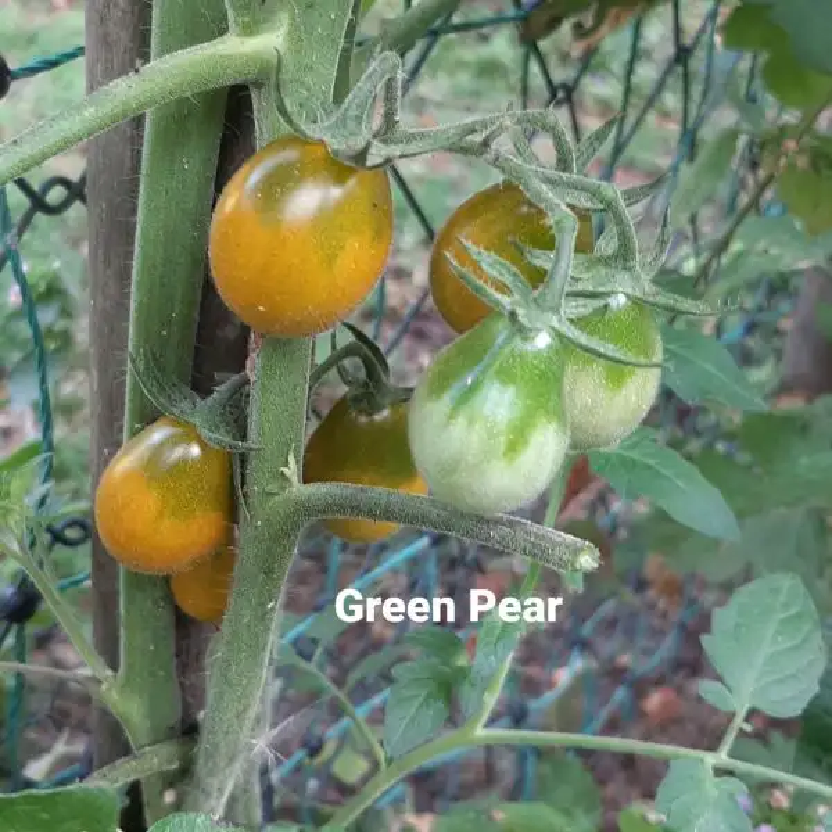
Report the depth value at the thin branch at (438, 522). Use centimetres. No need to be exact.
~29 centimeters

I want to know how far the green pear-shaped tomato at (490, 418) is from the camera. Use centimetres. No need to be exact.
~27 centimeters

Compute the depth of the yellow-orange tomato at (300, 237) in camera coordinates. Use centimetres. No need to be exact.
~28 centimeters

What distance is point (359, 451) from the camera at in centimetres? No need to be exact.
~35 centimeters

